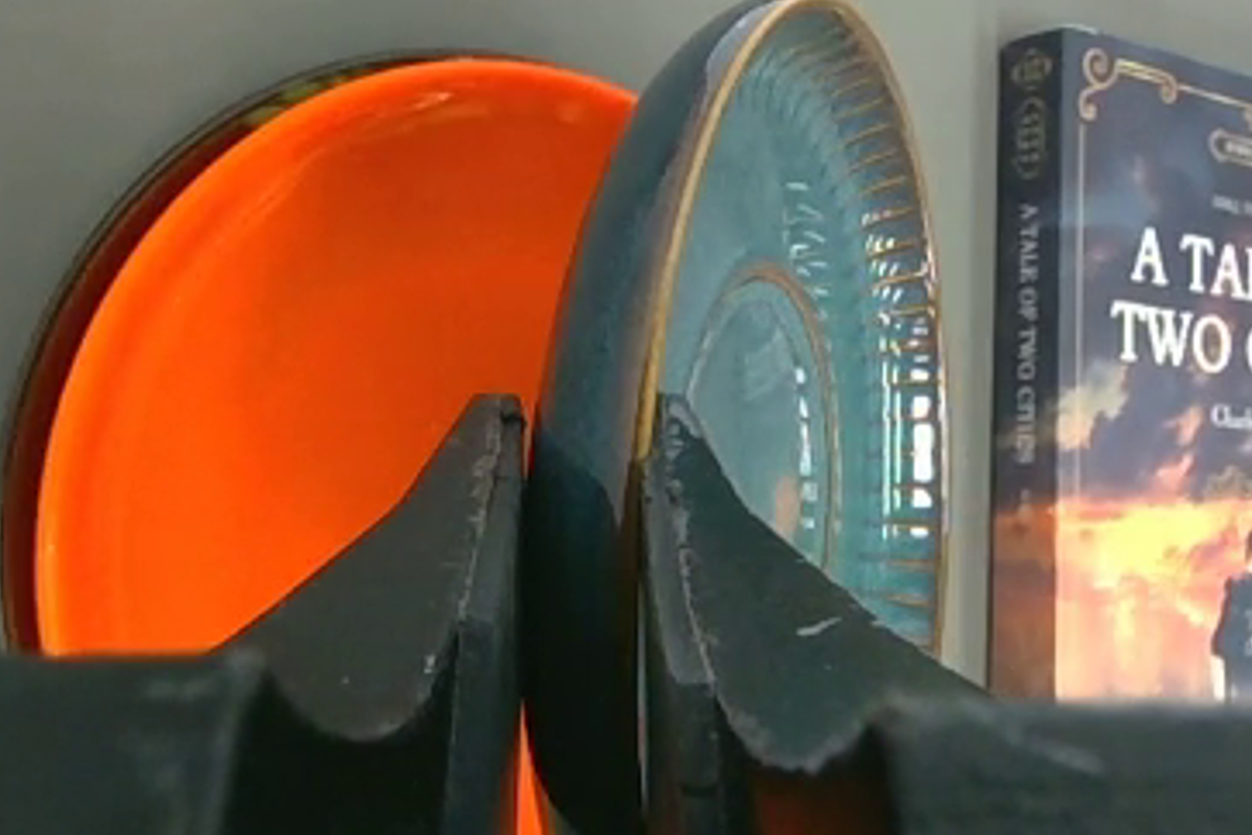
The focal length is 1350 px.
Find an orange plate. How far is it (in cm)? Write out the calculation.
Location: (360, 270)
Opposite edges: (34, 550), (610, 88)
Apparent span = sqrt((610 - 34)^2 + (550 - 88)^2) = 738 px
Physical span ≈ 11.8 cm
Depth = focal length * physical span / apparent span = 1350 * 11.8 / 738 = 21.6 cm
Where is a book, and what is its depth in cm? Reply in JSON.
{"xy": [1226, 308], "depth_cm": 32.9}
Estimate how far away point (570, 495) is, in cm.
11.6
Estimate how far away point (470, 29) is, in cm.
25.7
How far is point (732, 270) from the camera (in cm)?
19.5
